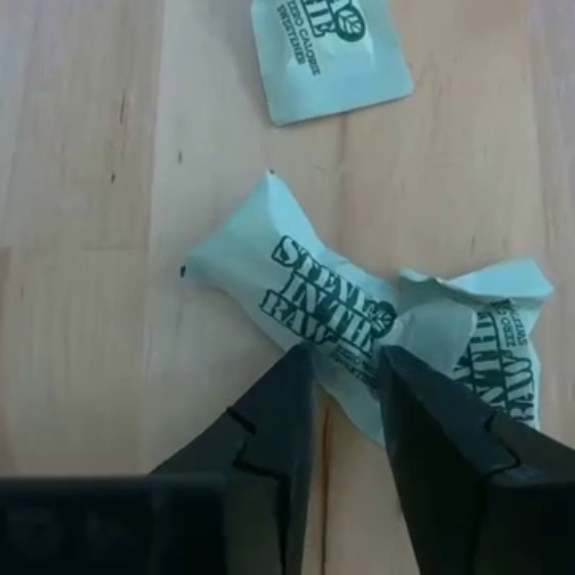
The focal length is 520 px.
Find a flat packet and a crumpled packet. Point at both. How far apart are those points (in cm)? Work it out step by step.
Flat packet: at (328, 56), depth ≈ 12.0 cm
Crumpled packet: at (328, 304), depth ≈ 10.6 cm
Difference in the image plane ≈ 5.6 cm
Depth difference = 12.0 - 10.6 = 1.4 cm
Total distance = sqrt(difference in the image plane^2 + depth difference^2) = sqrt(5.6^2 + 1.4^2) = 5.8 cm
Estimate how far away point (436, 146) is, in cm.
11.7
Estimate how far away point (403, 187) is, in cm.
11.5
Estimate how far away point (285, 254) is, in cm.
10.8
